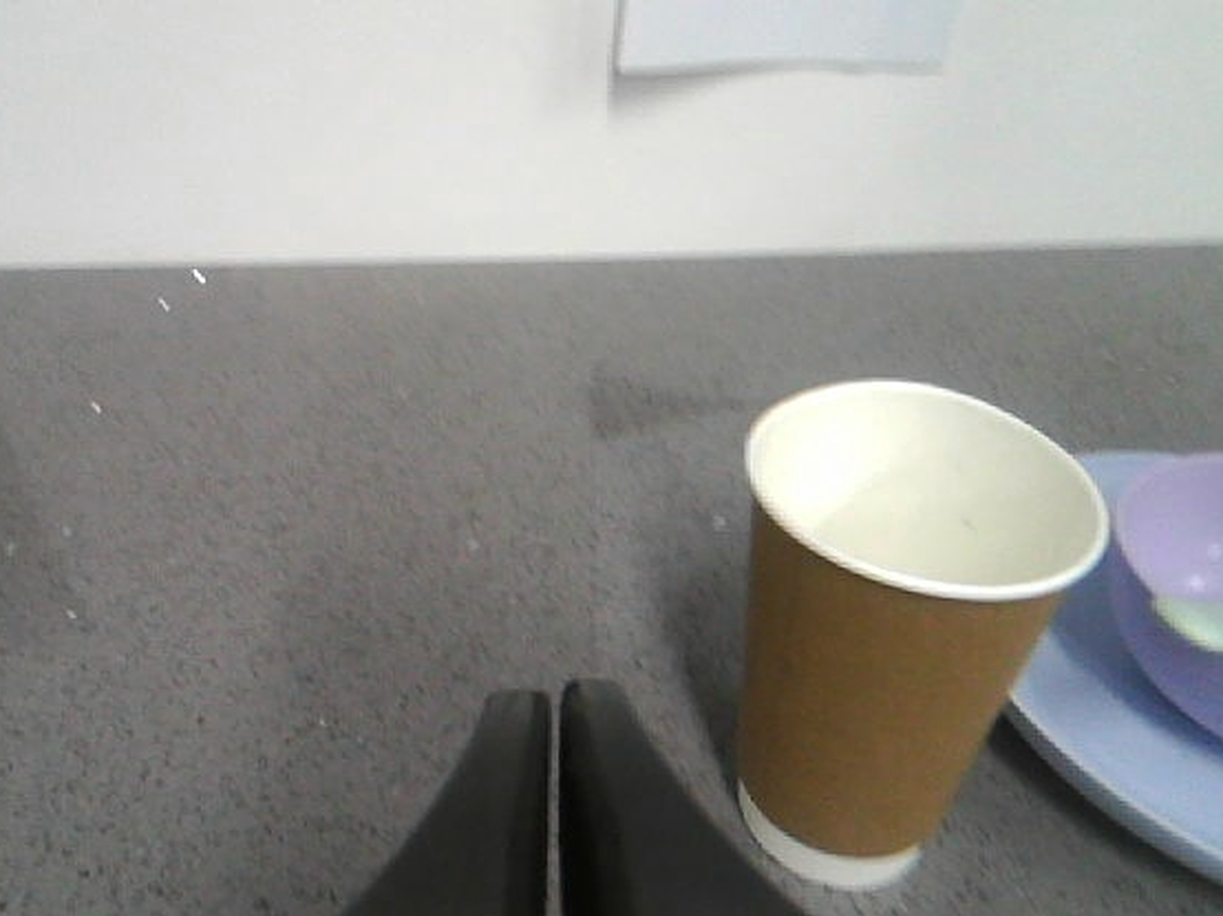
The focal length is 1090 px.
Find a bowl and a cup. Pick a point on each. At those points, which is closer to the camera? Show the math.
Bowl: pixel (1197, 517), depth ≈ 41.7 cm
Cup: pixel (928, 528), depth ≈ 32.1 cm
Depths: 32.1 < 41.7
Closer: cup
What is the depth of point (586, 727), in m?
0.104
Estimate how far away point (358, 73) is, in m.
0.599
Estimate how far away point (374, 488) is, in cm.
47.8
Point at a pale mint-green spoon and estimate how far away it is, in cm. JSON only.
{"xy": [1217, 627], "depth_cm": 31.2}
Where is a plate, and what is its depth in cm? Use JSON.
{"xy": [1202, 800], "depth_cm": 35.0}
